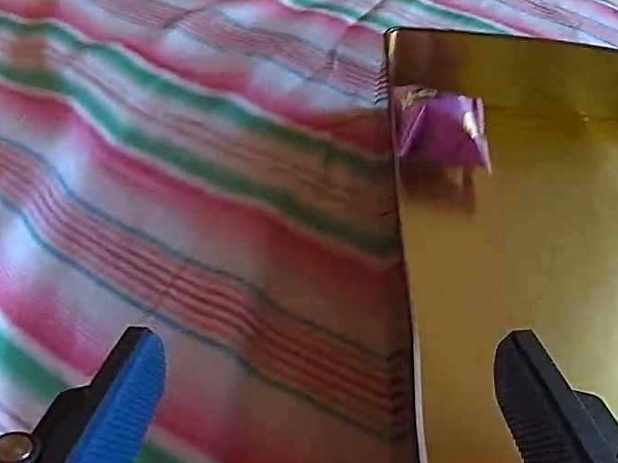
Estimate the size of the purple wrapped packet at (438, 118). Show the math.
Real span ≈ 4.1 cm
Opposite edges: (435, 90), (444, 171)
Apparent span = √((444 − 435)² + (171 − 90)²) = 81 px
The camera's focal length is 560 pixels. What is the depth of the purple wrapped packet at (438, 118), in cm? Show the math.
Distance = focal length × real span / apparent span = 560 × 4.1 / 81 = 28.3 cm
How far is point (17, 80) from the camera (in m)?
0.314
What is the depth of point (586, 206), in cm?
27.8
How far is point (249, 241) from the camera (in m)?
0.251
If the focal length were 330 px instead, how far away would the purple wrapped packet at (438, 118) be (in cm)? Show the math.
Distance = focal length × real span / apparent span = 330 × 4.1 / 81 = 16.7 cm
